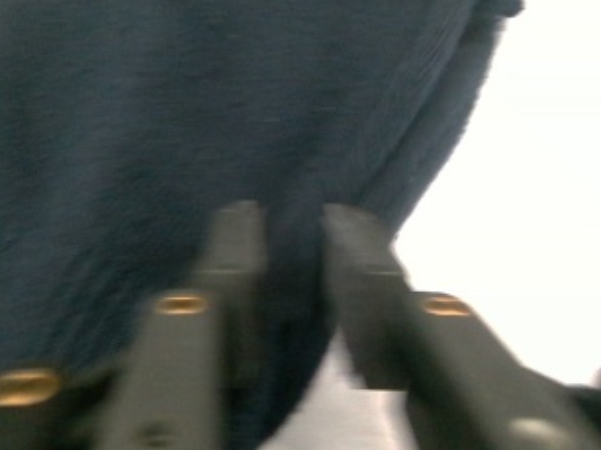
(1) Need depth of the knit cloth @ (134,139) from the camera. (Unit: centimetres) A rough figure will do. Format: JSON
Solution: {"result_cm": 12}
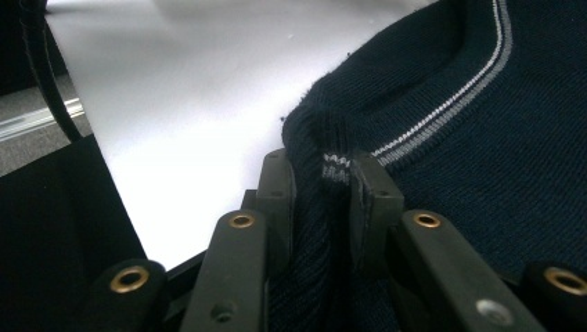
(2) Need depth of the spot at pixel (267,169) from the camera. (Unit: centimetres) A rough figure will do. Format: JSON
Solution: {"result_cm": 9}
